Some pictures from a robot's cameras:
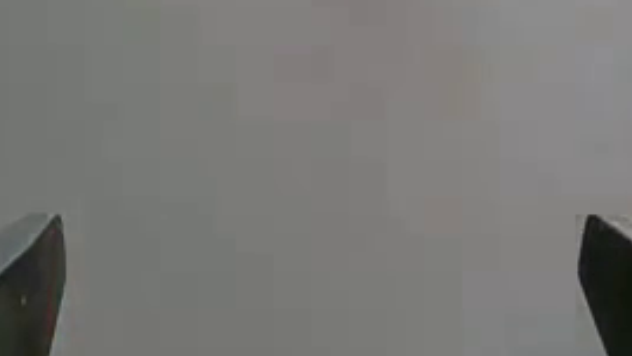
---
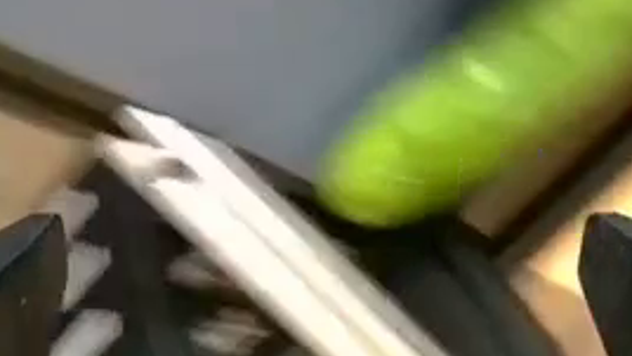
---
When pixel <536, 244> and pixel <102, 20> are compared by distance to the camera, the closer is pixel <102, 20>.
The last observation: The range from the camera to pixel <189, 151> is 23.5 cm.
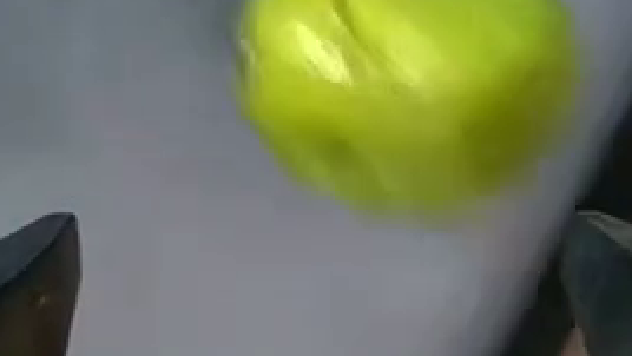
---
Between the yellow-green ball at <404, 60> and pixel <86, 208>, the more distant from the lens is pixel <86, 208>.
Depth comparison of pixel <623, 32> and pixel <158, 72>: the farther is pixel <623, 32>.
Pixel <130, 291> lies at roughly 17.3 cm from the camera.
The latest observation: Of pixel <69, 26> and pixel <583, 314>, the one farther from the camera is pixel <69, 26>.
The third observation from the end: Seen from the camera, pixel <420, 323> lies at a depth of 28.4 cm.
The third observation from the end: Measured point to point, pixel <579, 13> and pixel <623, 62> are 2.6 cm apart.
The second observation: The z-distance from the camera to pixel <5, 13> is 19.7 cm.
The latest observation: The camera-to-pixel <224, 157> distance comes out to 16.2 cm.
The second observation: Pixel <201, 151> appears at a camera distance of 23.6 cm.
